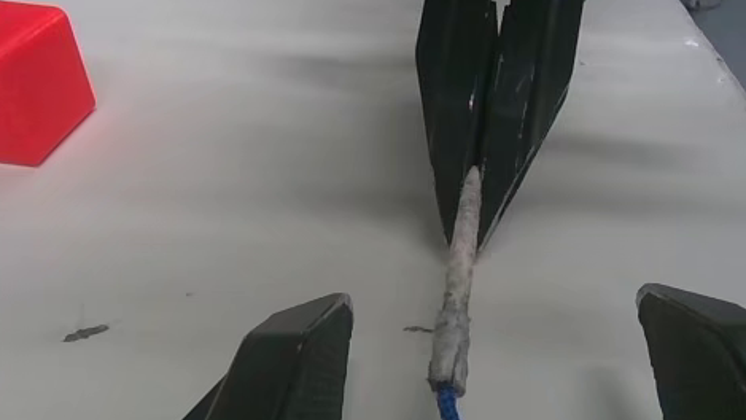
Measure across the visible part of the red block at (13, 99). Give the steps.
Real size ~ 3.8 cm
Edges: (13, 2), (13, 163)
Apparent size = 163 - 2 = 161 px
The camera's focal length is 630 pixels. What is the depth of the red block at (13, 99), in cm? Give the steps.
Depth = focal length * real size / apparent size = 630 * 3.8 / 161 = 14.9 cm
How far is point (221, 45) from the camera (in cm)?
20.1
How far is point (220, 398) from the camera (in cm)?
6.6
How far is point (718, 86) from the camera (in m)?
0.20
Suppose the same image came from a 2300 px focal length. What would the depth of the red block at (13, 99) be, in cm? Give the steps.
Depth = focal length * real size / apparent size = 2300 * 3.8 / 161 = 54.3 cm
